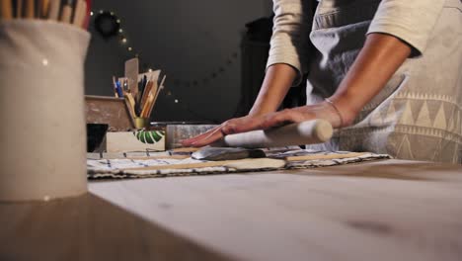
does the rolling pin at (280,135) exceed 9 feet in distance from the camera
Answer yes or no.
no

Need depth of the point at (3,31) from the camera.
2.9 feet or so.

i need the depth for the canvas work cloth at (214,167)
The canvas work cloth at (214,167) sits about 3.8 feet away.

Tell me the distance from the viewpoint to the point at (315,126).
Around 3.8 feet.

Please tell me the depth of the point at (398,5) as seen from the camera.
Close to 4.8 feet.

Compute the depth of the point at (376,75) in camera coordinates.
Looks like 4.8 feet.

